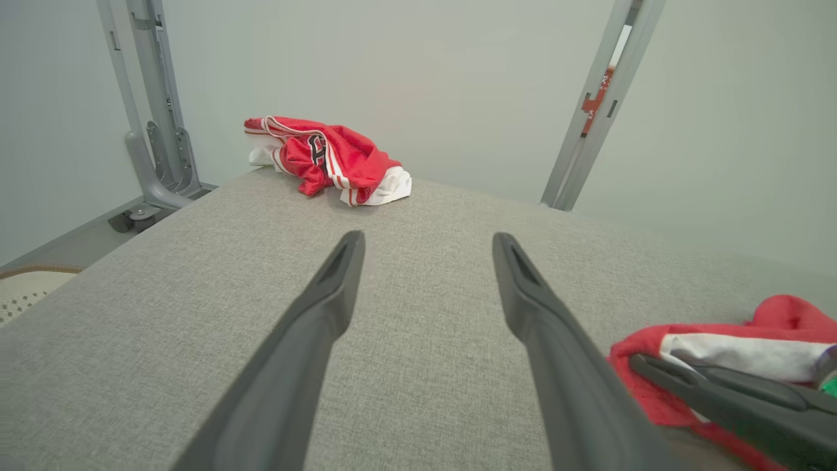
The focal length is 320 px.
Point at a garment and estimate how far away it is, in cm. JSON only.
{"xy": [321, 152], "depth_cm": 39.7}
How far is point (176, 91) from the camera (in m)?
0.808
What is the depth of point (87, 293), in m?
0.239
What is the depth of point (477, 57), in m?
0.652
